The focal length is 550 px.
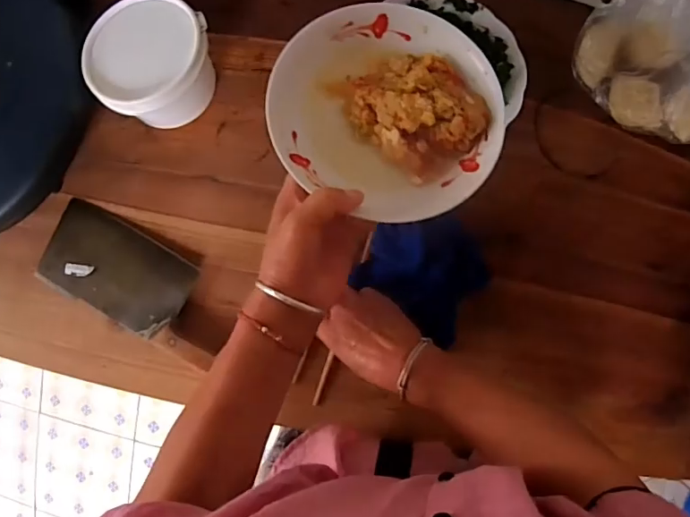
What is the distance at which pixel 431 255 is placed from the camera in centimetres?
56.6

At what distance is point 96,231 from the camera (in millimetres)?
604

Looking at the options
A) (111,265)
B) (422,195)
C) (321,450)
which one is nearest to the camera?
(422,195)

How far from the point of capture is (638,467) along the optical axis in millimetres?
596

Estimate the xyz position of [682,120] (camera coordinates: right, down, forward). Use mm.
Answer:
(419, -178, 579)

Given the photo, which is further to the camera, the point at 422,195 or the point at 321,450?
the point at 321,450

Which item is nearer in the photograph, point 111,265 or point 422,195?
point 422,195

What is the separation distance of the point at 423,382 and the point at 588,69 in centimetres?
42.6

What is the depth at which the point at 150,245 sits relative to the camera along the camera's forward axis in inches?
23.60

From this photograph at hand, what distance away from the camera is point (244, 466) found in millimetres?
391

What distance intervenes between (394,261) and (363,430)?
186 mm

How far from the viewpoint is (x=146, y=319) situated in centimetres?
58.6

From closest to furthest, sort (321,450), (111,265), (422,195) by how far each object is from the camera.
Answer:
(422,195)
(321,450)
(111,265)

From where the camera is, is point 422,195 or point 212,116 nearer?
point 422,195

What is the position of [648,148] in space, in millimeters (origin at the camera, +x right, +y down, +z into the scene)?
(386, -145, 620)

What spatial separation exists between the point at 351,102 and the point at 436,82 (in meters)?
0.070

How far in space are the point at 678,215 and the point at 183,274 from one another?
24.37 inches

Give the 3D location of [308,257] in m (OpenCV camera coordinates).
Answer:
(-0.026, -0.001, 0.388)

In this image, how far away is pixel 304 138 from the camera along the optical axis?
1.431 feet

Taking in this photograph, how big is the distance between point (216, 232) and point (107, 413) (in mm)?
1014

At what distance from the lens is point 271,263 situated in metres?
0.395

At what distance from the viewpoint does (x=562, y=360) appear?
60.0 centimetres

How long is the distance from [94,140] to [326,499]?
512 mm
